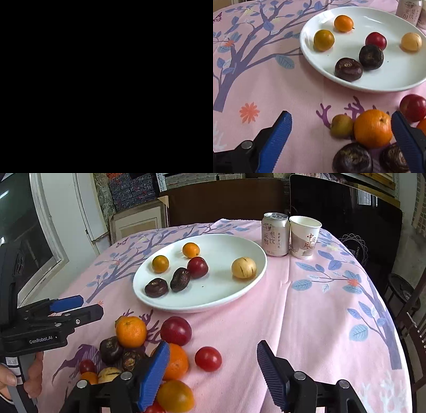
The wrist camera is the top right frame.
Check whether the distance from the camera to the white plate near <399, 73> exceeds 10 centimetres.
yes

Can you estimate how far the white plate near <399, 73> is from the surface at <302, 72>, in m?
I'd say 0.163 metres.

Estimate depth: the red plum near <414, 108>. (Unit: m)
About 0.171 metres.

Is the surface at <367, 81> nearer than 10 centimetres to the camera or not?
no

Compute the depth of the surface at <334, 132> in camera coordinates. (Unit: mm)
Depth: 176 millimetres.

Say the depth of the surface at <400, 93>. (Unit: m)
Around 0.221 metres.

